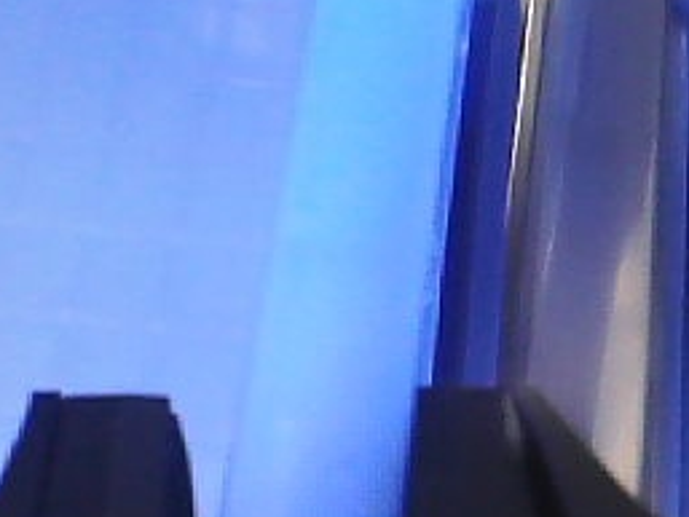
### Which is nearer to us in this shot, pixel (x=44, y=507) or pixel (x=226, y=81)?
Pixel (x=44, y=507).

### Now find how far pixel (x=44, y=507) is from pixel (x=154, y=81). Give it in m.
0.229 meters.

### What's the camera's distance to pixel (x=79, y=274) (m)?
0.289 meters.

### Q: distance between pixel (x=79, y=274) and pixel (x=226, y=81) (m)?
0.066 meters.

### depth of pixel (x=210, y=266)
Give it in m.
0.308 meters.

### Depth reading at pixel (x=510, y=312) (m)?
0.361 meters.

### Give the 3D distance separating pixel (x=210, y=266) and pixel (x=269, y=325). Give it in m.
0.162 meters.

